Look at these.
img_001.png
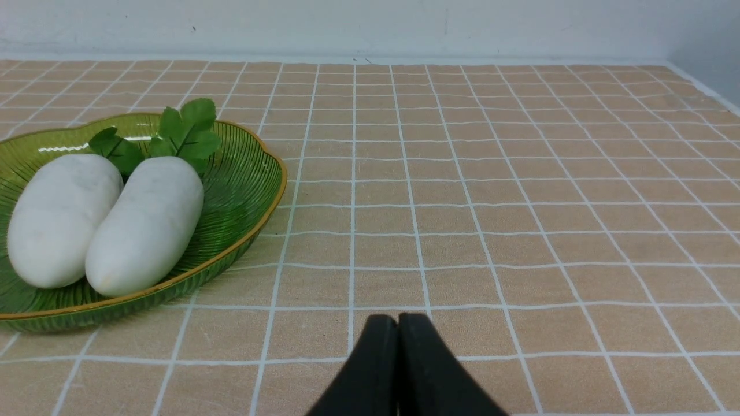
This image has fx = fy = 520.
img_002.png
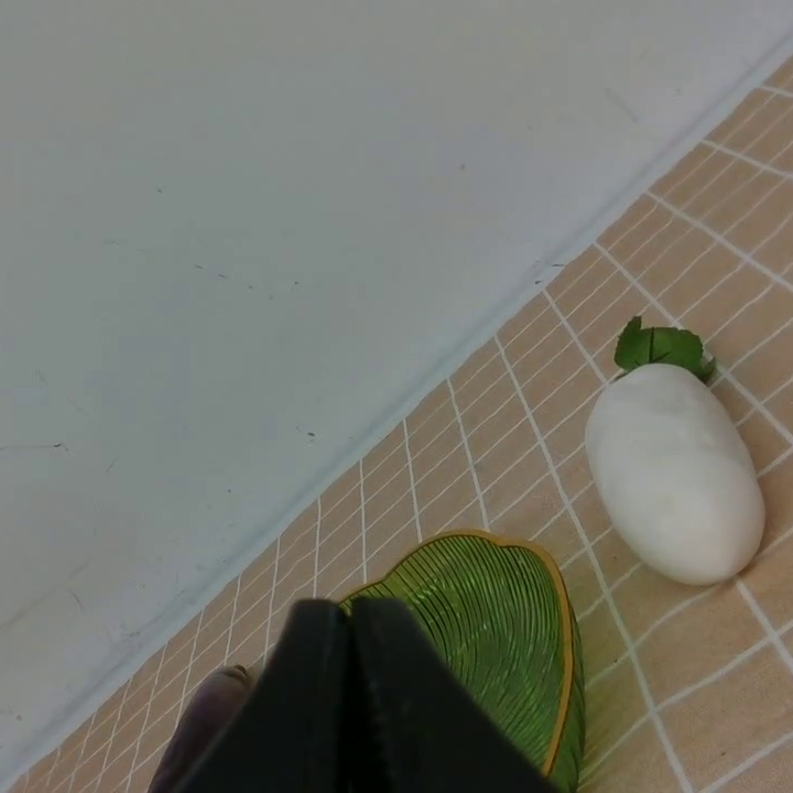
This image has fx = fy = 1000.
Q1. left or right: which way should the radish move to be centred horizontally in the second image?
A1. left

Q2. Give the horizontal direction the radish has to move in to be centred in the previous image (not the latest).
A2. right

